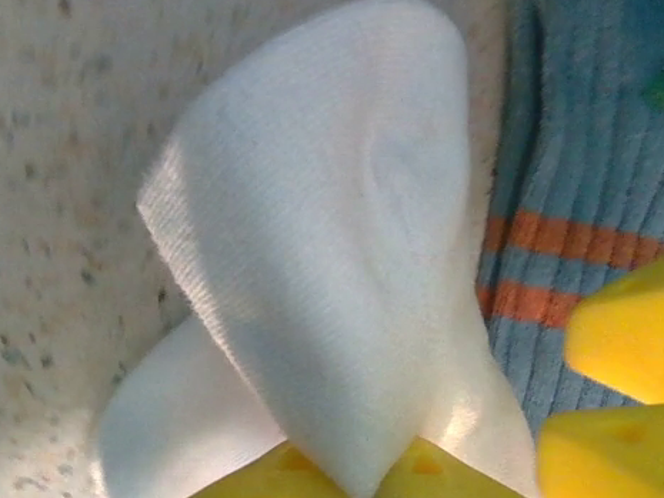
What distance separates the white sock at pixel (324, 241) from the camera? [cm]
8.0 centimetres.
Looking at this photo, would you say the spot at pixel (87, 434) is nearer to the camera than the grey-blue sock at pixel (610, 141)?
Yes.
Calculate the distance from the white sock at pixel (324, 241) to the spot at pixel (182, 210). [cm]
2.2 centimetres.
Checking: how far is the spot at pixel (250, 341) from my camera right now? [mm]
82 millimetres.
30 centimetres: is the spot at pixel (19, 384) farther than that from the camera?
No.
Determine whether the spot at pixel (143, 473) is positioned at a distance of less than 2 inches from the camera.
No.
